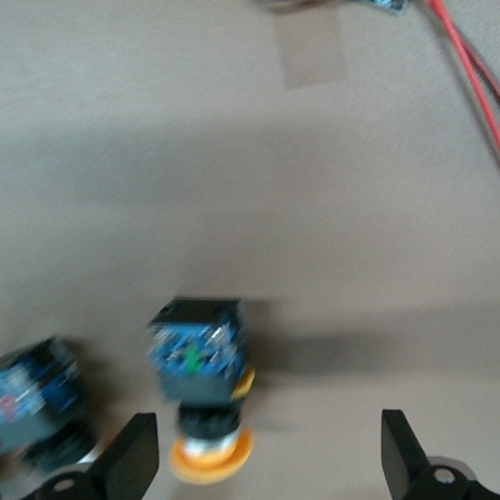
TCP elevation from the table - 1.8 inches.
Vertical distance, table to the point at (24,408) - 1.1 inches.
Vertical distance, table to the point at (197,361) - 1.1 inches.
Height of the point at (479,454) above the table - 0.0 inches.
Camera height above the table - 6.9 inches.
